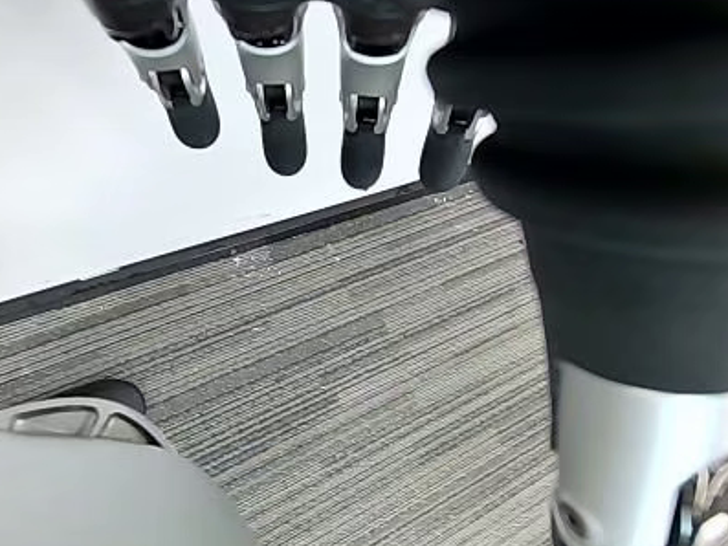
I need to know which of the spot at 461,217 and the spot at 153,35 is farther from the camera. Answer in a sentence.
Seen from the camera, of the spot at 461,217 and the spot at 153,35 the further one is the spot at 461,217.
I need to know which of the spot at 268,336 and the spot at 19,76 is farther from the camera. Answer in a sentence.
Seen from the camera, of the spot at 268,336 and the spot at 19,76 the further one is the spot at 268,336.
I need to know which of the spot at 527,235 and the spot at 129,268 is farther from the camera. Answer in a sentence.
Seen from the camera, of the spot at 527,235 and the spot at 129,268 the further one is the spot at 129,268.
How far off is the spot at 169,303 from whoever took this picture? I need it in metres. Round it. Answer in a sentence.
In this image, the depth of the spot at 169,303 is roughly 0.59 m.
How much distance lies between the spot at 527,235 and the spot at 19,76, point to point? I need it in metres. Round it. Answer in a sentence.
From the spot at 527,235 to the spot at 19,76 it is 0.33 m.
